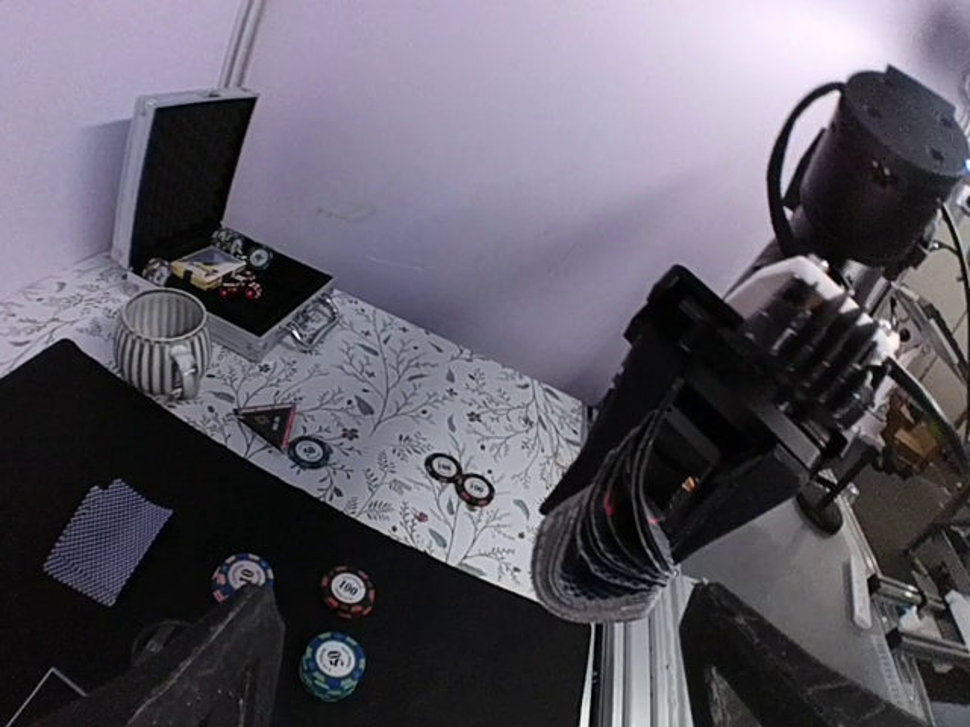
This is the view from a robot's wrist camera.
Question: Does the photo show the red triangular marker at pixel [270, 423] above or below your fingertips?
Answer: The red triangular marker at pixel [270, 423] appears above the fingertips in the photo.

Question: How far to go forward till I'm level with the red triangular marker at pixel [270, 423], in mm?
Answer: The red triangular marker at pixel [270, 423]: 333 mm.

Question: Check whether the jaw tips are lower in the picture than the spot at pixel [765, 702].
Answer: No.

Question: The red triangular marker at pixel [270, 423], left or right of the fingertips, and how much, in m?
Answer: Estimate: 0.204 m to the left.

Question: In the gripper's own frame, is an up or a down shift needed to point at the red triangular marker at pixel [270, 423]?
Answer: It's down in the gripper's frame.

